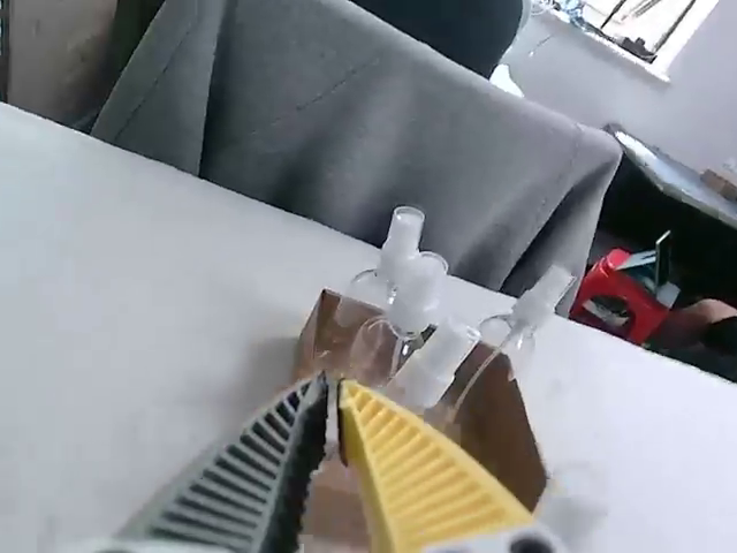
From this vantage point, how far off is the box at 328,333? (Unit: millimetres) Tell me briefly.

Roughly 385 mm.

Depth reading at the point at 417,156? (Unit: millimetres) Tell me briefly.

Around 516 mm.

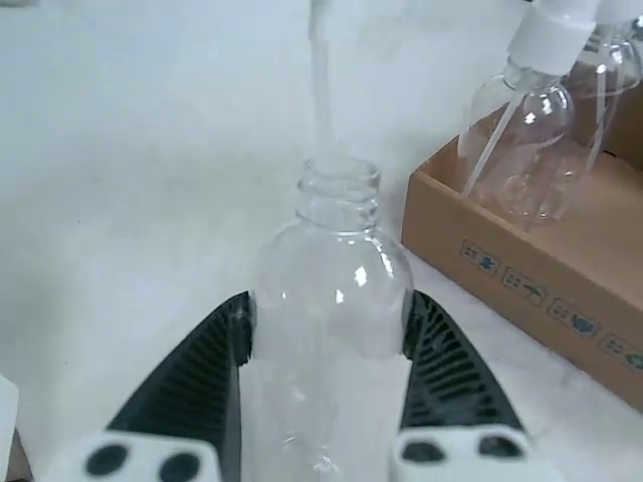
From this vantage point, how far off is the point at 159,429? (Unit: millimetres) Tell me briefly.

Roughly 81 mm.

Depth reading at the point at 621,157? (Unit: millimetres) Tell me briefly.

Around 287 mm.

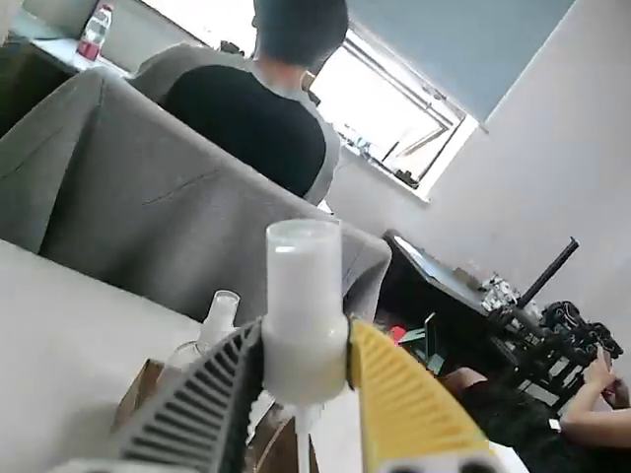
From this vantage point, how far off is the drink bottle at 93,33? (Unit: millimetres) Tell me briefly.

Roughly 1423 mm.

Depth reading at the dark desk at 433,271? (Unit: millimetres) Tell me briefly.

Around 1972 mm.

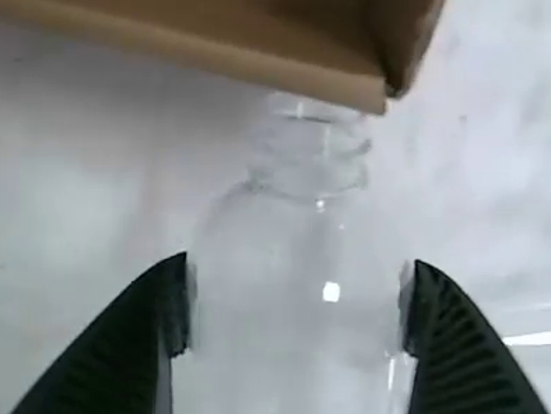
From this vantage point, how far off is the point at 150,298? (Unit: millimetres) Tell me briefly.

Roughly 122 mm.

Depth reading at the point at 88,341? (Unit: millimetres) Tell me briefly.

Around 107 mm.

